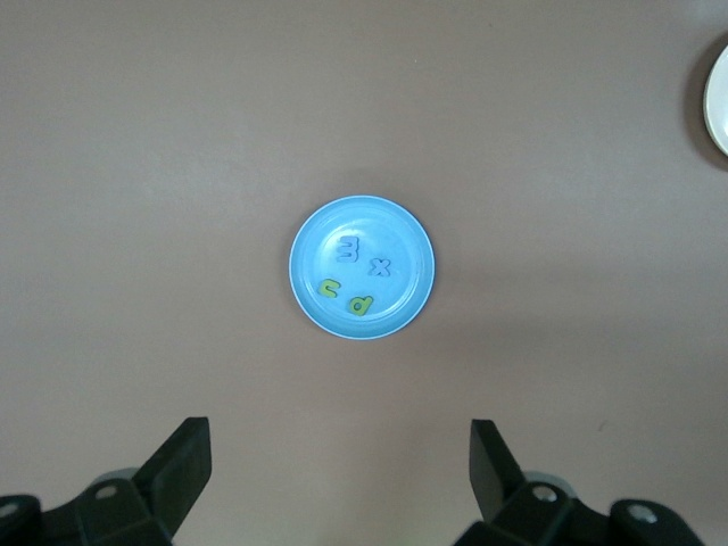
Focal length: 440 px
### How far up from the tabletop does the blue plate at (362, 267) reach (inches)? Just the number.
0.8

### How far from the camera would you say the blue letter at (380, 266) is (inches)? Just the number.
24.7

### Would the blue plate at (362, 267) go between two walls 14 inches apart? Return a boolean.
True

